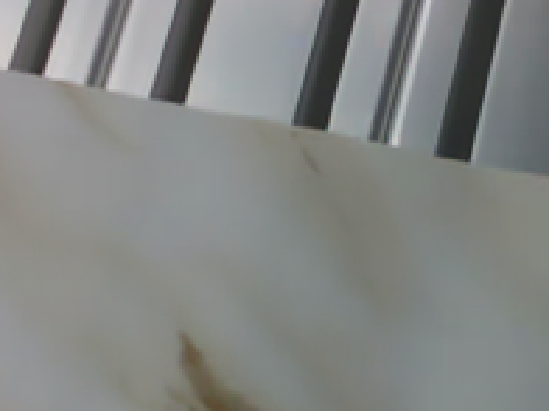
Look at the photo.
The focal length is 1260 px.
Compute the depth of the point at 32,194 in camera coordinates.
338 mm.
what depth is the point at 373,130 at
336 mm.
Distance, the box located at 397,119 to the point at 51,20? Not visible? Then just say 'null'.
null
Length of the straight line joining the white marble-patterned tabletop located at 40,387 and the point at 253,227? Not visible? Then just say 'null'.
67 mm.
